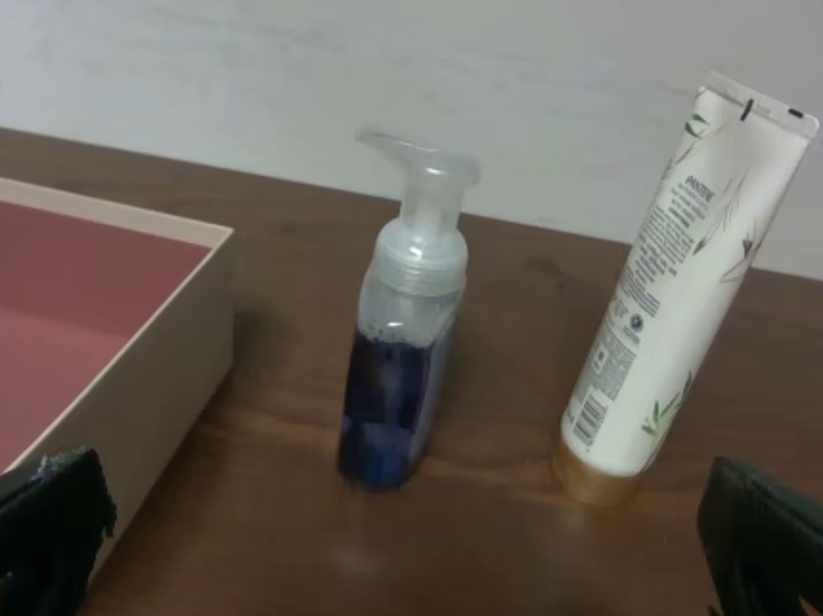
- finger-to-bottle @ x=410, y=297 gap: 16.7 cm.
